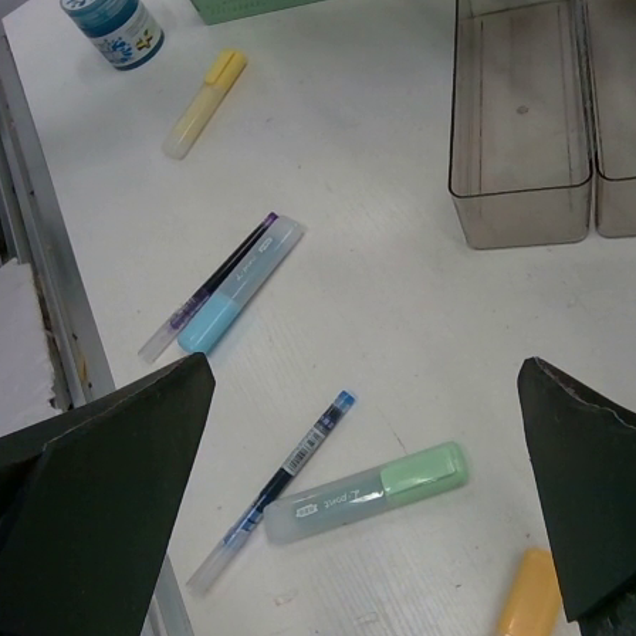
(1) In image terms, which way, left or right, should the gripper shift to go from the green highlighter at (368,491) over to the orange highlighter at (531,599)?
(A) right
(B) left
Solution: (A) right
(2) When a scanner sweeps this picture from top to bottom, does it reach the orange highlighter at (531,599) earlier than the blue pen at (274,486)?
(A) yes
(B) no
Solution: (B) no
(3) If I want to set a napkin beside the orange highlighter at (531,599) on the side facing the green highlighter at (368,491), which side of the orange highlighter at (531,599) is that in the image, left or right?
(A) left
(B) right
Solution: (A) left
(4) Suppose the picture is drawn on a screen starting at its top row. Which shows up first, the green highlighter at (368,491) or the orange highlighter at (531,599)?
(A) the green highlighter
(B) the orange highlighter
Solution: (A) the green highlighter
